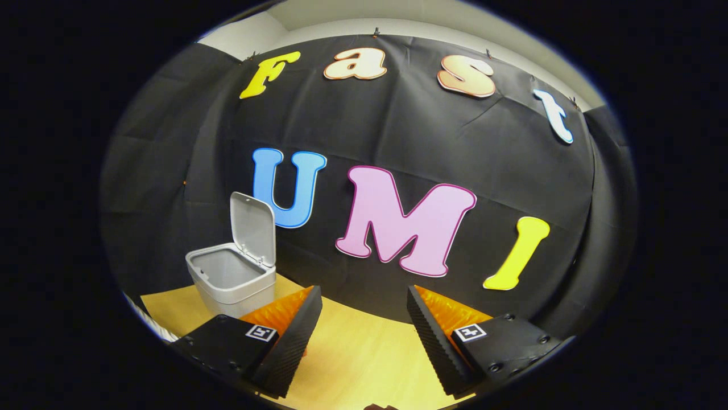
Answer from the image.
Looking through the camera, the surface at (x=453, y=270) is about 472 millimetres away.
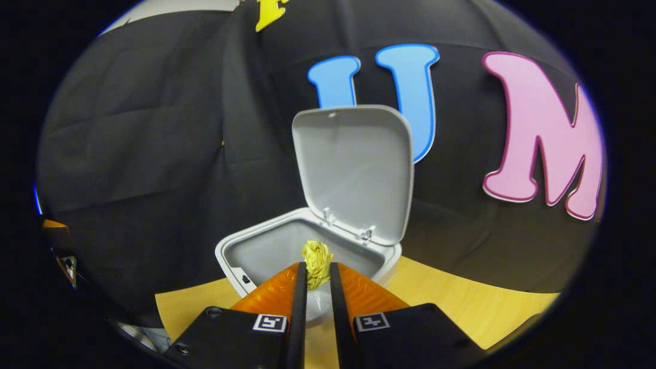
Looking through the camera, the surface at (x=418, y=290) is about 406 millimetres away.
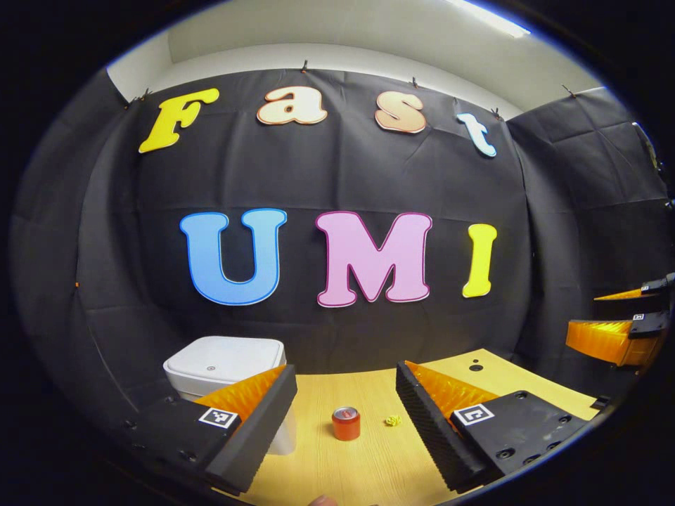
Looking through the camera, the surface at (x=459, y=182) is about 681 millimetres away.
